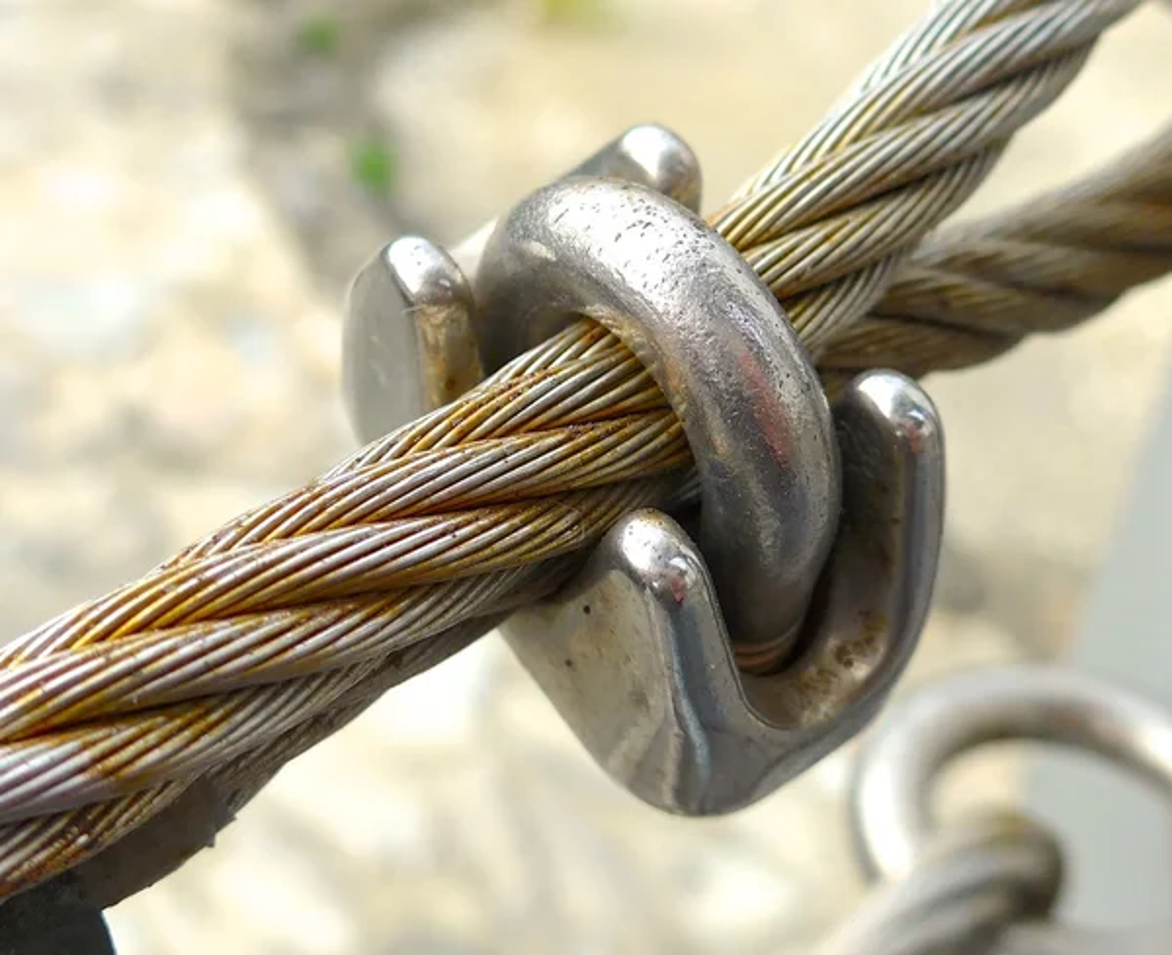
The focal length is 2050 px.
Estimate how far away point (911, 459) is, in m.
0.130
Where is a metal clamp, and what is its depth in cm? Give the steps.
Location: (753, 514)
Opposite edges: (629, 186), (788, 778)
Apparent size = √((788 − 629)² + (778 − 186)²) = 613 px
Actual size ≈ 3.9 cm
Depth = focal length × actual size / apparent size = 2050 × 3.9 / 613 = 13.0 cm
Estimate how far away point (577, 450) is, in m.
0.130
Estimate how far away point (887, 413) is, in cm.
13.0
